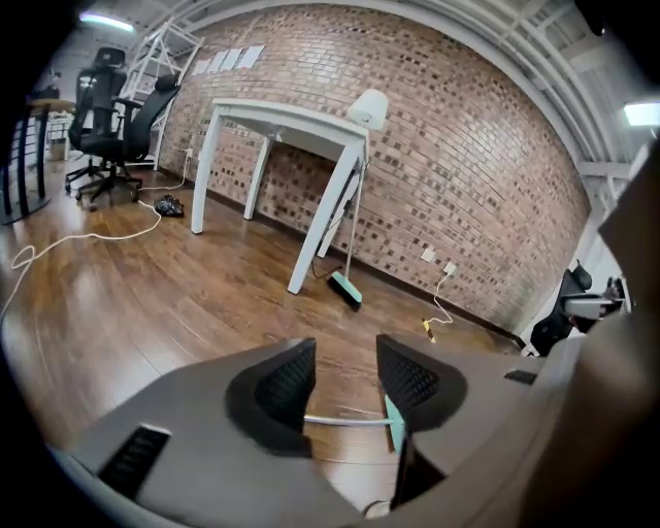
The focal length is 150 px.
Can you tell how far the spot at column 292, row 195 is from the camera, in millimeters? About 1087 mm.
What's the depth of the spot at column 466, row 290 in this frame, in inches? Estimated at 45.2 in.
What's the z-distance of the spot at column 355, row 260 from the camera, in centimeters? Close to 120.3 cm.
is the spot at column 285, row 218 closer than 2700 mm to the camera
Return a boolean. True
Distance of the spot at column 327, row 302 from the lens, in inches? It's 29.5 in away.
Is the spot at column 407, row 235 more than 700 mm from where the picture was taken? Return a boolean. True
